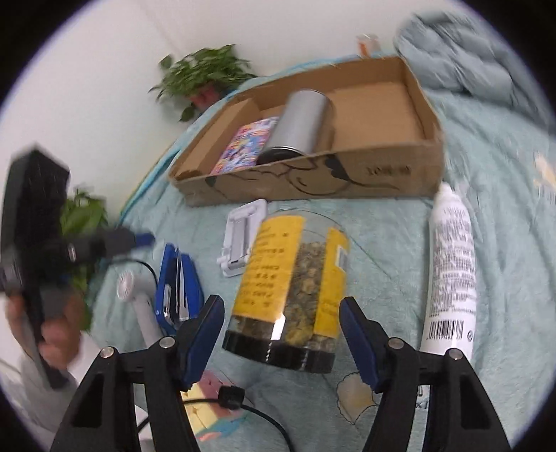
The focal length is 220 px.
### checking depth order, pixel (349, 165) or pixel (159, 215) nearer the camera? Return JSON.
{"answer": "pixel (349, 165)"}

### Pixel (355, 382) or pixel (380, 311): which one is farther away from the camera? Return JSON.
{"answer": "pixel (380, 311)"}

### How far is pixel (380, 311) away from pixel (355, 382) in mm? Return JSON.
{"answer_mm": 64}

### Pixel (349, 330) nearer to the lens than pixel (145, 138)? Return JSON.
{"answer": true}

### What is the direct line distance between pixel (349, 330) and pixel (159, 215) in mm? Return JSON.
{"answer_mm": 499}

